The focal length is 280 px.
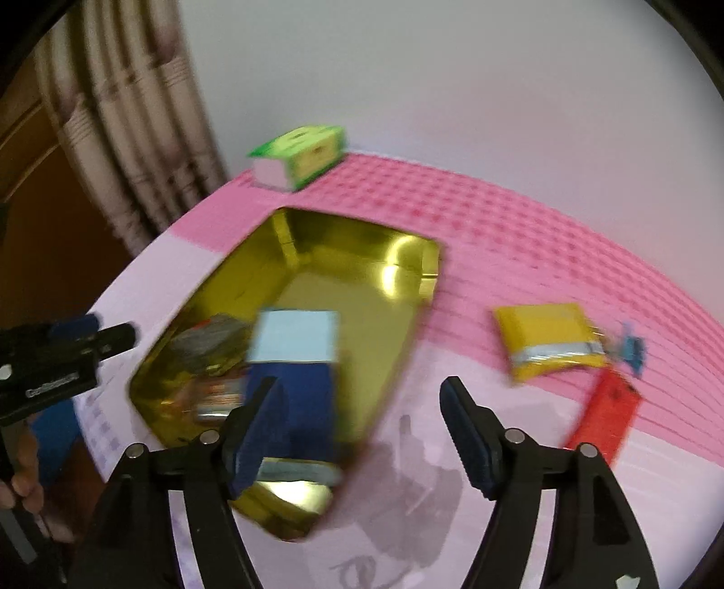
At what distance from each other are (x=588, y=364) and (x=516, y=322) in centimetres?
8.0

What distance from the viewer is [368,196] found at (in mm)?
348

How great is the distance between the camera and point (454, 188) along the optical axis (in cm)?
35.4

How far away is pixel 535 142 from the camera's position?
275 mm

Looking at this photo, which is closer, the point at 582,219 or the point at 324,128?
the point at 582,219

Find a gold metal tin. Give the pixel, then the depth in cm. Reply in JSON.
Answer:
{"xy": [362, 289], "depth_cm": 25.1}

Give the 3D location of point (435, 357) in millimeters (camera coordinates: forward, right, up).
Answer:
(209, 59, -39)

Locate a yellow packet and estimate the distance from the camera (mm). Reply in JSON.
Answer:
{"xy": [548, 339], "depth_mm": 182}

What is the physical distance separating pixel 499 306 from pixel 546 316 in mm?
46

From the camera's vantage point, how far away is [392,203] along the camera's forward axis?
334mm

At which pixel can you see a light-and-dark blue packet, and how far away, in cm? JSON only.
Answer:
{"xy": [294, 376], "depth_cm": 15.0}

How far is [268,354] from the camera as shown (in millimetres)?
161

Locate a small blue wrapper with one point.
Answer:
(631, 349)

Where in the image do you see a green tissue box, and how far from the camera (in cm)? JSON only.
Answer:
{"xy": [301, 156], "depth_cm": 34.5}

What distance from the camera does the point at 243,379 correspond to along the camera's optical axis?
6.37 inches

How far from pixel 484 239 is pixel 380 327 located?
0.166 metres

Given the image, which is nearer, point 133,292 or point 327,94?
point 133,292

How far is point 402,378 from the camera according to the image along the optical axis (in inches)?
7.88

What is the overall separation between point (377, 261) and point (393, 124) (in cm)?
28.0

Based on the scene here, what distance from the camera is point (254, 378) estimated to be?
0.149m

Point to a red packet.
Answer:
(607,412)

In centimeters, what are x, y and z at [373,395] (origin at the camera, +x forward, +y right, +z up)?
(19.2, 1.0, -6.3)

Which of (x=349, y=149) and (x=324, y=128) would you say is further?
(x=349, y=149)
